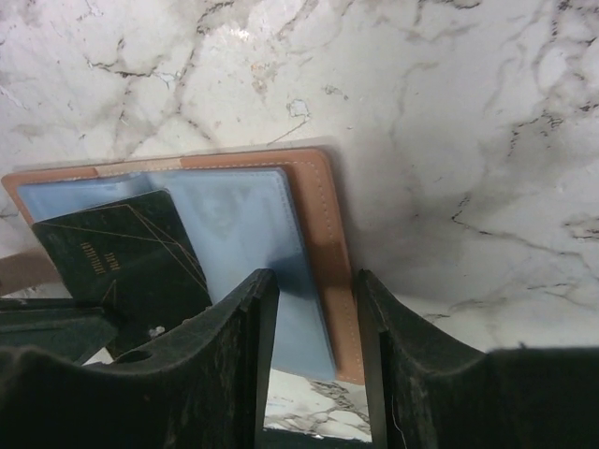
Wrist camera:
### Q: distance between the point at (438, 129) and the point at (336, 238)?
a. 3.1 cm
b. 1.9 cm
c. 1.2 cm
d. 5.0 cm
d

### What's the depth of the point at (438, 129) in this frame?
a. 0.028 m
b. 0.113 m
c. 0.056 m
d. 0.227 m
b

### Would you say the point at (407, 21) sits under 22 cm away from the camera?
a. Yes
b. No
a

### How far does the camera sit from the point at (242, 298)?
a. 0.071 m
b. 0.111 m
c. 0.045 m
b

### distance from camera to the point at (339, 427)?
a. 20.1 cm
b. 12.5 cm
a

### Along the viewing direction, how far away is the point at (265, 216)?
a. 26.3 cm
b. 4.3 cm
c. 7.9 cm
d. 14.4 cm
d

